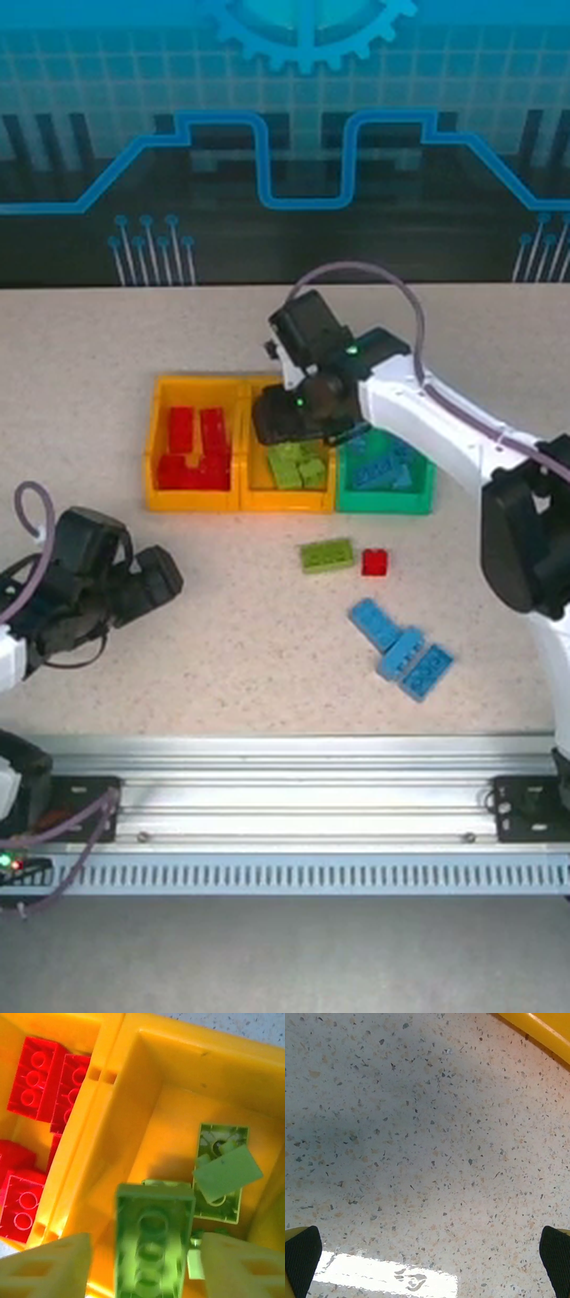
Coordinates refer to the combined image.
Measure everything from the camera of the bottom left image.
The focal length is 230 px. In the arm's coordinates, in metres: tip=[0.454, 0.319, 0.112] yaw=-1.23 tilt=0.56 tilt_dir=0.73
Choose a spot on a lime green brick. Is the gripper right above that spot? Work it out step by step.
Lime green brick: pixel (152, 1238)
Where the gripper would land: (146, 1242)
Offset right in the image: about 0.002 m
Offset up in the image: about 0.002 m
Image right, in the arm's axes = (cos(yaw), sin(yaw)) = (cos(-1.23), sin(-1.23)) = (0.334, -0.942)
Image up, in the arm's axes = (-sin(yaw), cos(yaw)) = (0.942, 0.334)
Move = offset right * image right + offset up * image up = 0.002 * (0.334, -0.942) + 0.002 * (0.942, 0.334) = (0.003, -0.001) m
Goal = tip + move = (0.454, 0.319) + (0.003, -0.001) = (0.457, 0.318) m
Length of the move = sqrt(0.003^2 + (-0.001)^2) = 0.003 m
Lined up (within 0.02 m)? 0.003 < 0.02, so yes
